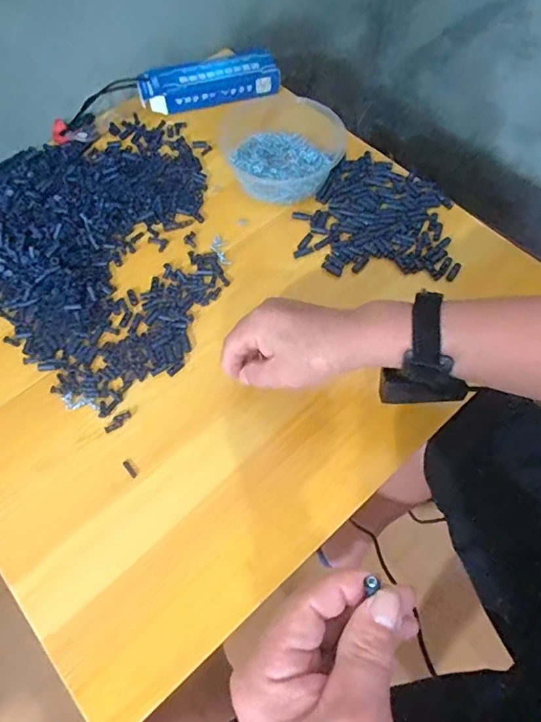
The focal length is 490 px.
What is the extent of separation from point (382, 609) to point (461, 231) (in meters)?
0.439

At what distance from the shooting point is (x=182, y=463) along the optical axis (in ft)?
1.456

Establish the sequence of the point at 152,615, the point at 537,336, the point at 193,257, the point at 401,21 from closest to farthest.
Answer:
the point at 537,336 → the point at 152,615 → the point at 193,257 → the point at 401,21

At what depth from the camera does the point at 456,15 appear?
29.44 inches

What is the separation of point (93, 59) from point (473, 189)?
0.725 meters

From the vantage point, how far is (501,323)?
1.133 feet

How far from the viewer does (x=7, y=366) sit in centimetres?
49.2

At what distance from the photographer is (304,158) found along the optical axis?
58.8cm

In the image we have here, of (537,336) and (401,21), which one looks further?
(401,21)

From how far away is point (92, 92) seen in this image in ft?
2.084

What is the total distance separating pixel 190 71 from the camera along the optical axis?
637 millimetres

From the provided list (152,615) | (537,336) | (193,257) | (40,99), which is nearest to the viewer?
(537,336)

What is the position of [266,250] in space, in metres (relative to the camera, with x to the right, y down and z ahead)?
(-0.004, -0.123, 0.549)

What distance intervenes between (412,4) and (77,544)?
89.7cm

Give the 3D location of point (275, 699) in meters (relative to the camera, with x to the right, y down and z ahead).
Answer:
(0.002, 0.145, 0.211)

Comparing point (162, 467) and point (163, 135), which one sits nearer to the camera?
point (162, 467)

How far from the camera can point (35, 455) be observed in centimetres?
45.3

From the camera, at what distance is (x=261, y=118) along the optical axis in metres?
0.612

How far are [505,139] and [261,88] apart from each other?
474 millimetres

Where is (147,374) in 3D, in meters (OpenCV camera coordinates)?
(-0.121, 0.013, 0.483)

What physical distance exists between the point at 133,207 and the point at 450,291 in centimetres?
36.5

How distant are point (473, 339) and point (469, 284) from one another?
196 mm

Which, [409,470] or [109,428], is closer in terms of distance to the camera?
[109,428]
